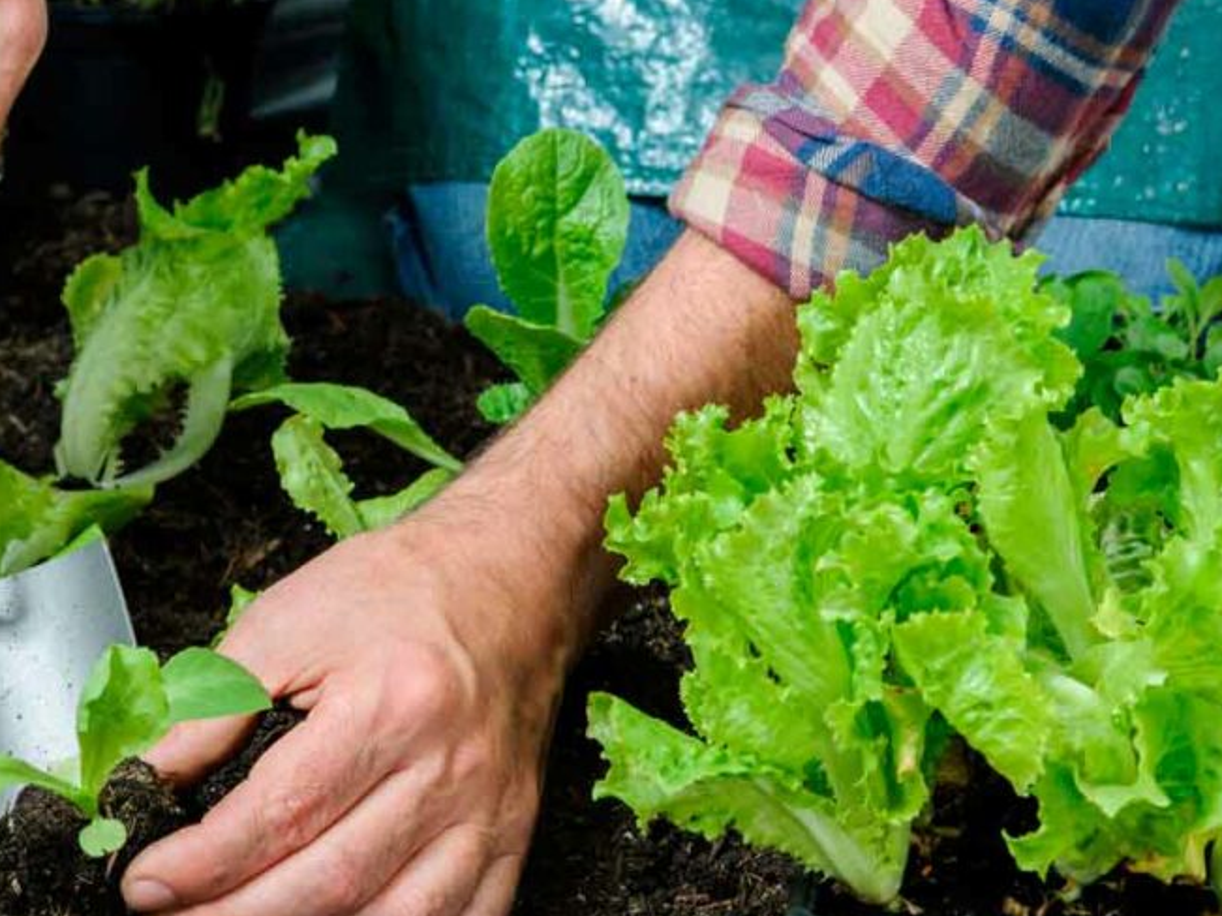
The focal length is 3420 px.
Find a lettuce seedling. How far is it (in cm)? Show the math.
Location: (832, 565)
Edge pixels: (723, 830), (965, 231)
Size in pixels = sqrt((965 - 723)^2 + (830 - 231)^2) = 646 px
Actual size ≈ 17.8 cm
Depth = focal length * actual size / size in pixels = 3420 * 17.8 / 646 = 94.2 cm
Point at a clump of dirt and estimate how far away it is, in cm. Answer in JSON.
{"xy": [57, 851], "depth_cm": 99.6}
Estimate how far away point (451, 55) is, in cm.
149.6
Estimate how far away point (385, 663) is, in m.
0.979
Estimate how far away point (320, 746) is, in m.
0.962
